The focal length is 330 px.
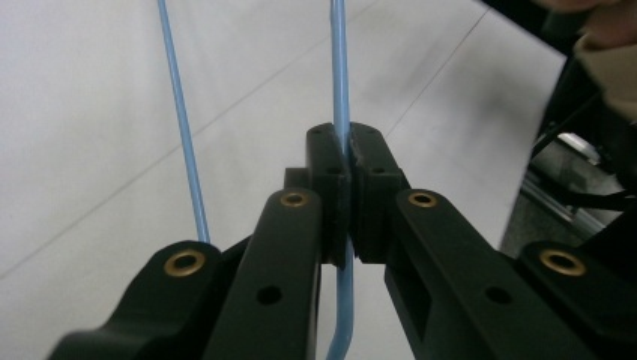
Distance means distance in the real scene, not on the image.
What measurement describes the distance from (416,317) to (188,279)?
4.9cm

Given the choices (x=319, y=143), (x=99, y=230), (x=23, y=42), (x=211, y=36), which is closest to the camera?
(x=319, y=143)

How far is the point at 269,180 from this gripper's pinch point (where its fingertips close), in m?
0.096

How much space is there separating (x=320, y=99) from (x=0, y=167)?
184 millimetres

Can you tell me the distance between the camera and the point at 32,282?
0.459 ft

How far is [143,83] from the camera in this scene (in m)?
0.203

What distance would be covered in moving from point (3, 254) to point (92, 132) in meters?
0.070

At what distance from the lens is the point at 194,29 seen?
0.237 m

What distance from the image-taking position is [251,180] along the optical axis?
19.3 cm

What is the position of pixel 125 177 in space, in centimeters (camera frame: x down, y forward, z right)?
(-0.1, 17.3, -10.3)

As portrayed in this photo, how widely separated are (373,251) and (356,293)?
9.9 cm

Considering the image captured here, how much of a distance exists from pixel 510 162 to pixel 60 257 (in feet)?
1.003

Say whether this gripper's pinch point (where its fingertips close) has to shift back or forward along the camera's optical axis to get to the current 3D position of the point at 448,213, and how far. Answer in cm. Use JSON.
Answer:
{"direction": "back", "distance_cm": 3.4}

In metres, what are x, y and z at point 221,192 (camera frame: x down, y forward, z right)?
(0.007, 0.185, -0.055)

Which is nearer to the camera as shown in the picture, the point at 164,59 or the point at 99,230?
the point at 99,230

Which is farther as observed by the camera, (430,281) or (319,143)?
(319,143)

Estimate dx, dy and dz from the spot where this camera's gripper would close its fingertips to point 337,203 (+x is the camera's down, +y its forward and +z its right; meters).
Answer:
(0.011, -0.019, 0.000)

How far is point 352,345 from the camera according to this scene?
6.55 inches

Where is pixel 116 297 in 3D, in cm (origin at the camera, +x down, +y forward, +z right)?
(5.3, 14.6, -9.1)

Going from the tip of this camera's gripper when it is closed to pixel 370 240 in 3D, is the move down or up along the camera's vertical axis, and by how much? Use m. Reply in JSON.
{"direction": "down", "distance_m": 0.021}

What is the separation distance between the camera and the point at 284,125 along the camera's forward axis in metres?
0.220

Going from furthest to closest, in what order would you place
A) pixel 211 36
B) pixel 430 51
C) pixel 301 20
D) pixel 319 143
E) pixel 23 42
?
pixel 430 51
pixel 301 20
pixel 211 36
pixel 23 42
pixel 319 143

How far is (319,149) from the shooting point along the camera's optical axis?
0.101 meters

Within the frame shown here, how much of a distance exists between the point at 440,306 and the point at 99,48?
242 mm

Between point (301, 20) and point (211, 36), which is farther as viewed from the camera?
point (301, 20)

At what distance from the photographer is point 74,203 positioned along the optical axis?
15.9cm

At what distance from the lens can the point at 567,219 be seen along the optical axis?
1.163m
